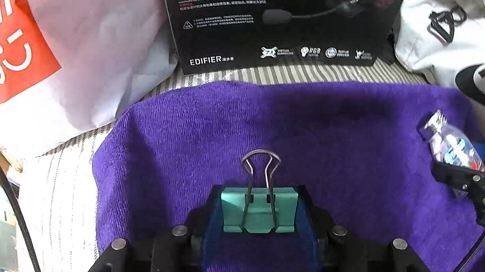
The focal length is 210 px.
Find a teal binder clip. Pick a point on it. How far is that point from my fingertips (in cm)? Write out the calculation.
Where the fingertips would meet: at (258, 192), depth ≈ 13.1 cm
Teal binder clip: at (266, 209), depth ≈ 10.7 cm
Forward = object depth − fingertip depth = 10.7 − 13.1 = -2.4 cm
Right of the fingertips ≈ 0.4 cm
Down from the fingertips ≈ 0.4 cm
Distance = √(forward² + right² + down²) = √((-2.4)² + 0.4² + 0.4²) = 2.5 cm
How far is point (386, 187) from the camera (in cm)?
13.1
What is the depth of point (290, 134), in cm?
14.3
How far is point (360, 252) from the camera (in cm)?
5.9
